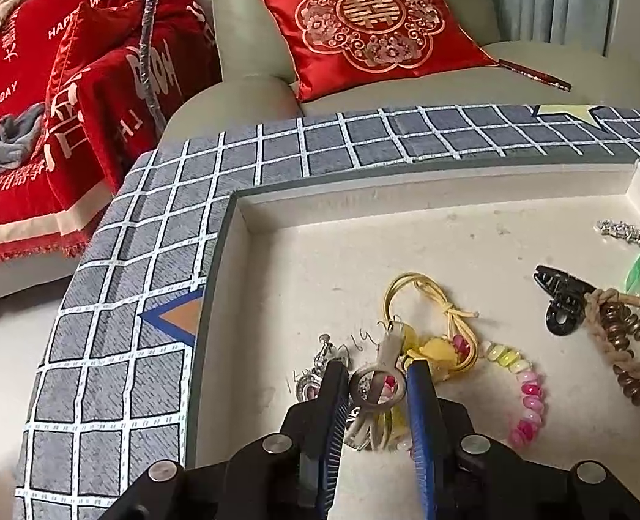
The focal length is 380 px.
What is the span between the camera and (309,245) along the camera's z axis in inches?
8.95

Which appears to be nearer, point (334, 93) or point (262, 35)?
point (334, 93)

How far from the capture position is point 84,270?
0.26 metres

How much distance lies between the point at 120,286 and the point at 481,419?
0.24 meters

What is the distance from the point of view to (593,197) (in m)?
0.22

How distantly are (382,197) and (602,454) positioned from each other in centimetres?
18.7

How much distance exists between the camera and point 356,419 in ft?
0.45

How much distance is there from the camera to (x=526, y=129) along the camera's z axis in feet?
0.98

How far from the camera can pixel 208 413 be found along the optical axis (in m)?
0.14

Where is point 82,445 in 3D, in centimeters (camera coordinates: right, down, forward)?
(-13.8, 9.9, 16.2)

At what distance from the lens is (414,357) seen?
14.6cm

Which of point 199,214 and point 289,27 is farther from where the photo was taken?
point 289,27

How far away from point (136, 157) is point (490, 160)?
68.6 centimetres

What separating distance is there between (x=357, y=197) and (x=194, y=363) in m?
0.14

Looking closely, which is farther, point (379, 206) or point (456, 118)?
point (456, 118)

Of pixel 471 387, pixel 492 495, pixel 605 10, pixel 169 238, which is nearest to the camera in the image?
pixel 492 495

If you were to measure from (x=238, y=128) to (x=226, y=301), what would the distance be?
0.780ft

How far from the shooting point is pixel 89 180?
67.7 cm

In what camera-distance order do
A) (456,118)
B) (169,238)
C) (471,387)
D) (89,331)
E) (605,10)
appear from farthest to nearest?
(605,10) → (456,118) → (169,238) → (89,331) → (471,387)

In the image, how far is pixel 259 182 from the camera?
11.63 inches

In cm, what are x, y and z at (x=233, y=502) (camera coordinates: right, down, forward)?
(-1.8, 4.4, 5.8)

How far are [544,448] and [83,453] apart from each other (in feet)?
0.76

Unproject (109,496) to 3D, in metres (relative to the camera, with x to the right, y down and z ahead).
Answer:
(-0.112, 0.115, 0.141)
